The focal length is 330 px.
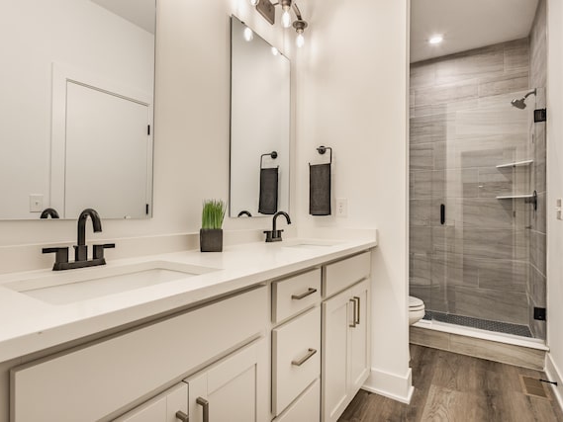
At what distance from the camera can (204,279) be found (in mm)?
853

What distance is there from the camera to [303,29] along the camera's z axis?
2041mm

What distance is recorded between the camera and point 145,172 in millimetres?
1324

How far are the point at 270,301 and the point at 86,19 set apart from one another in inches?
44.9

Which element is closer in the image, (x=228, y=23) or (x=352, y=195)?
(x=228, y=23)

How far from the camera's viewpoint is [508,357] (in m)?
2.30

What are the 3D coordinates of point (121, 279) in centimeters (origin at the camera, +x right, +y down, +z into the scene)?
(-53, 22, 110)

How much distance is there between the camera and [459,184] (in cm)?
311

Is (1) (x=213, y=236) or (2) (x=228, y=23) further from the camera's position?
(2) (x=228, y=23)

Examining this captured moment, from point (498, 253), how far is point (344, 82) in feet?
6.99

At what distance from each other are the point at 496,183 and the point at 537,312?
1113 mm

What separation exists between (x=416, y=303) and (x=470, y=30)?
2398 mm

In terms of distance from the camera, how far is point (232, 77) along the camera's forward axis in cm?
175

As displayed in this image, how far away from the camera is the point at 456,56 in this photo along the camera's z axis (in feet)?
10.8

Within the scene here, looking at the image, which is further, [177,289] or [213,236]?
[213,236]

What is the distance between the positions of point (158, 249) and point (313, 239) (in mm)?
1020

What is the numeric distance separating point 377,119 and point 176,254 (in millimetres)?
1363

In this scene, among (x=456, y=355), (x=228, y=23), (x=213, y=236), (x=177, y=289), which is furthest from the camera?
(x=456, y=355)

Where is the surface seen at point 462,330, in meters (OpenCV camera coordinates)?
(1.35, 0.90, 2.50)

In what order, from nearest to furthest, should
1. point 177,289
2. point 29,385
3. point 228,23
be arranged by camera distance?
point 29,385
point 177,289
point 228,23

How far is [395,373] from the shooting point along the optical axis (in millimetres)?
1878

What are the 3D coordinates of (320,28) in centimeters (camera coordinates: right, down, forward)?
(25, -119, 218)

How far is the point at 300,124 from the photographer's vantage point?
2.26m
